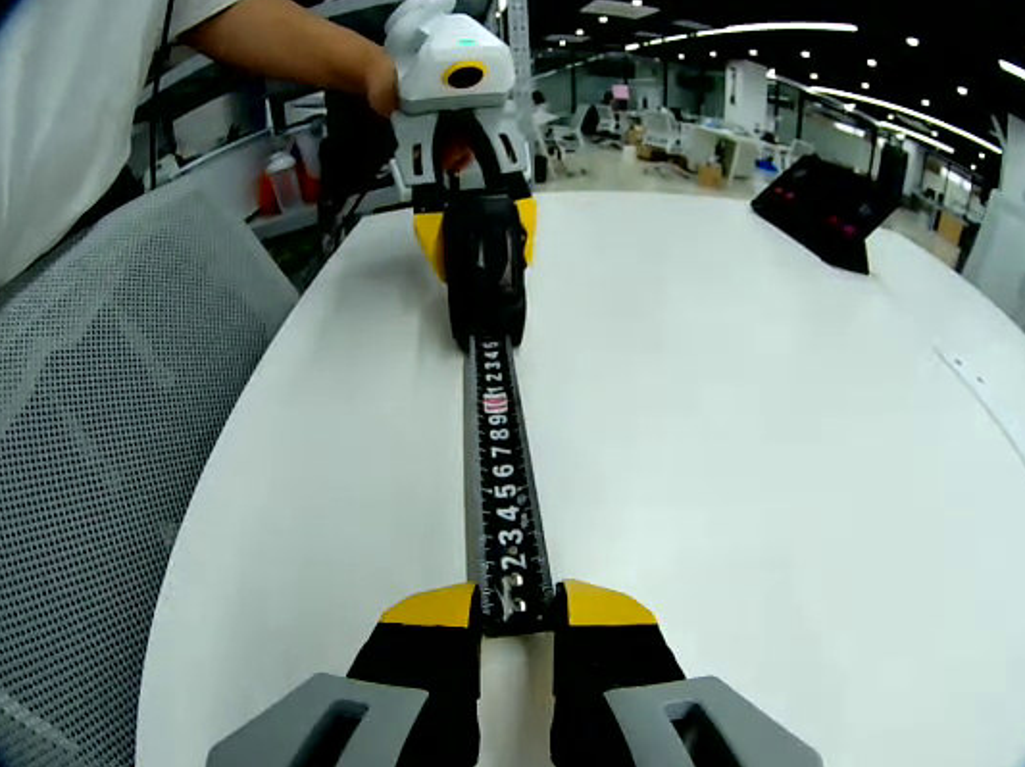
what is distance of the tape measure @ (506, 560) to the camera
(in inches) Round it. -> Around 5 inches
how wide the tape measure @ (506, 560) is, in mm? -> Around 26 millimeters
